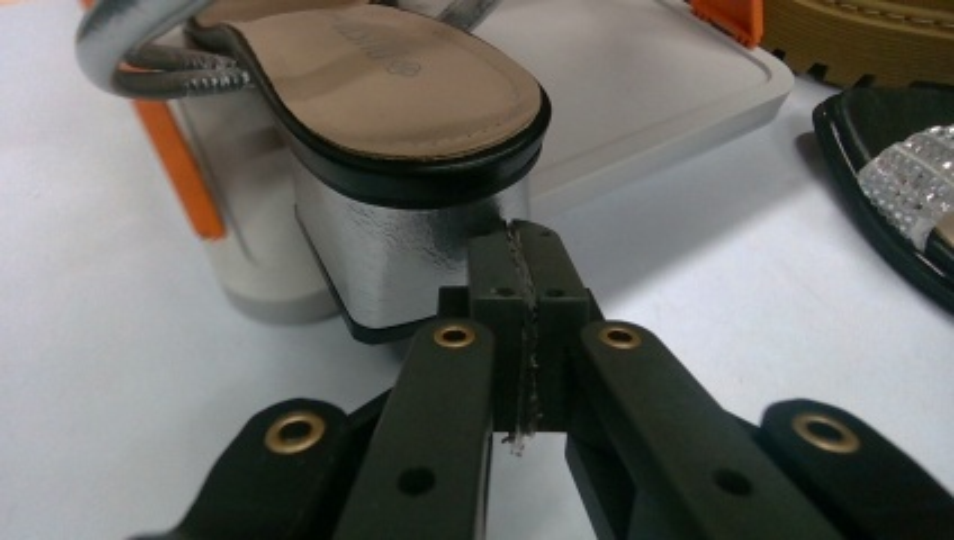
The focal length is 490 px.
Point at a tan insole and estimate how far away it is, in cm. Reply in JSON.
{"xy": [448, 95], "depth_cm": 9.2}
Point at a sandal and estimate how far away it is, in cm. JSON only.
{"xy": [412, 113], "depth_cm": 8.7}
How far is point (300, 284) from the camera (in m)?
0.13
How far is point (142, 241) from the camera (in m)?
0.14
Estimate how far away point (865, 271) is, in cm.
16.1
